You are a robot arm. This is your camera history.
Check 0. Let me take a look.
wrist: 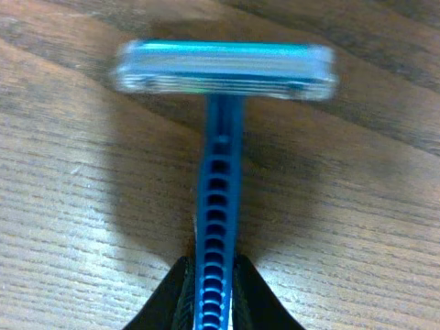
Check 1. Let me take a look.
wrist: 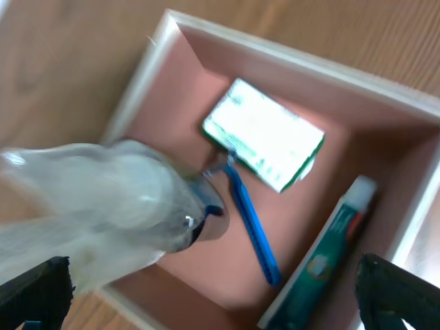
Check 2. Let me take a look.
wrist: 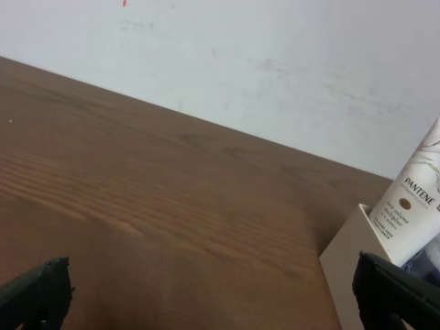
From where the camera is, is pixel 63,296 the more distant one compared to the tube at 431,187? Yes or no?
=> No
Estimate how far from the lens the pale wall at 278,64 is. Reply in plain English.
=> Approximately 55.5 cm.
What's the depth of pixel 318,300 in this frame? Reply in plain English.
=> About 32.1 cm from the camera.
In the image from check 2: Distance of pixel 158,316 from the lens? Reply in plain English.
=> 24.9 cm from the camera.
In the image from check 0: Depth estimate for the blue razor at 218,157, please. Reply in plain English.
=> 8.2 cm.
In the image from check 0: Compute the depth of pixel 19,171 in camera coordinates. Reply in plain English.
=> Approximately 8.6 cm.
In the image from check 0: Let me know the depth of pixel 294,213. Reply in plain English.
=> About 9.2 cm from the camera.
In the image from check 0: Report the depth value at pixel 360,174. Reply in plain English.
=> Approximately 8.9 cm.
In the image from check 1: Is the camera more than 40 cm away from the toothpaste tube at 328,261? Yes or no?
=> No
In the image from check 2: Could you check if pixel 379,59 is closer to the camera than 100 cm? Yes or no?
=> Yes
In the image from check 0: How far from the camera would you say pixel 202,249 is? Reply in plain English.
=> About 8.8 cm.
